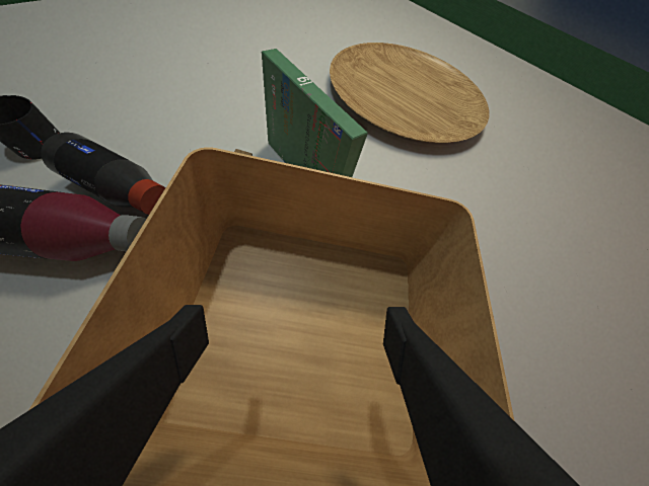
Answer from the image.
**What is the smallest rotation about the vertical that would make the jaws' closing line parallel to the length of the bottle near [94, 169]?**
Roughly 26 deg

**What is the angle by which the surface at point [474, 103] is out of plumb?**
Roughly 66 deg

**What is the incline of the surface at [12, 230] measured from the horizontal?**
Roughly 40 deg

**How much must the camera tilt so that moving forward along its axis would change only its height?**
Roughly 29 deg

